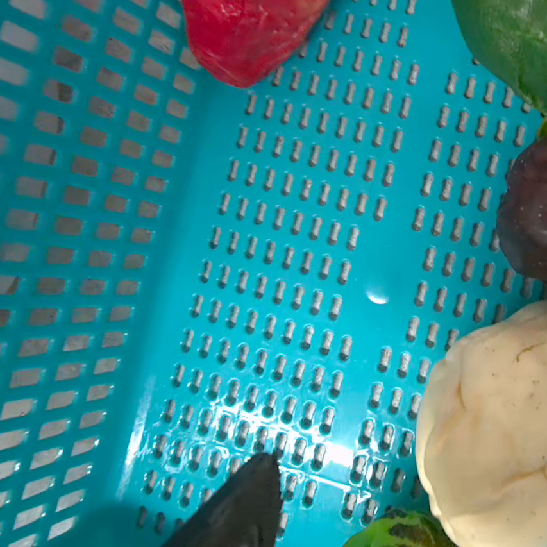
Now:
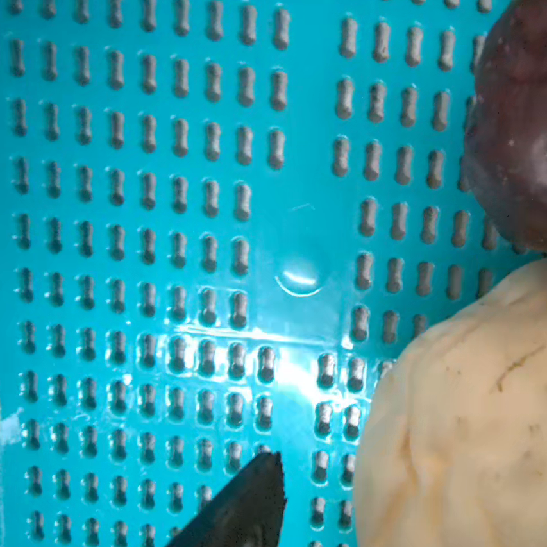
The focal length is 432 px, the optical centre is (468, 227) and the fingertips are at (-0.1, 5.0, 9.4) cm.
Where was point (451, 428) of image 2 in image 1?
[487, 379]
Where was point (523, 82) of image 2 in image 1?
[530, 180]
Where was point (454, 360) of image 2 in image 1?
[490, 344]
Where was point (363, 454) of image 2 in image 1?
[431, 393]
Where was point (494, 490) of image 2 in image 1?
[511, 412]
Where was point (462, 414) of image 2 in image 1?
[494, 371]
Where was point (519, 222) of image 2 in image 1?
[521, 253]
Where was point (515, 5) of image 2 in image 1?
[532, 145]
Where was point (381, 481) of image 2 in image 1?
[442, 407]
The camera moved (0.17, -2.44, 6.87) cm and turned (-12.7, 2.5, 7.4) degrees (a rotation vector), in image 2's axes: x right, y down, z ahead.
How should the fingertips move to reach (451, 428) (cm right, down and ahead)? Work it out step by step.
In image 1: (487, 379)
Lens distortion: small
With the camera's turn undone = (487, 379) rotated by (12.7, -2.5, -7.4) degrees = (480, 275)
Disparity in y = 275 - 428 = -153 px
Pixels from centre = 275 - 227 = 48 px
Depth = (focal length * move down - pixels from centre * move ahead) / disparity = (432 * (-2.44) - 48 * 6.87) / (-153) = (-1054.08 - 329.76) / (-153) = -1383.84 / (-153) = 9.0 cm
Right of the camera: about -0.4 cm
Down from the camera: about 3.9 cm
From the fingertips = (right, down, depth) - fingertips = (-0.4, 3.9, 9.0) - (-0.1, 5.0, 9.4) = (-0.3, -1.1, -0.4) cm
Between the fingers? maybe
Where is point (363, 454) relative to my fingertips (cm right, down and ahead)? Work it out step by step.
In image 1: (431, 393)
Lens distortion: small
With the camera's turn undone = (431, 393) rotated by (12.7, -2.5, -7.4) degrees = (429, 295)
Disparity in y = 295 - 454 = -159 px
Pixels from centre = 295 - 227 = 68 px
Depth = (focal length * move down - pixels from centre * move ahead) / disparity = (432 * (-2.44) - 68 * 6.87) / (-159) = (-1054.08 - 467.16) / (-159) = -1521.24 / (-159) = 9.6 cm
Right of the camera: about -2.3 cm
Down from the camera: about 4.7 cm
From the fingertips = (right, down, depth) - fingertips = (-2.3, 4.7, 9.6) - (-0.1, 5.0, 9.4) = (-2.2, -0.3, 0.2) cm
Between the fingers? maybe
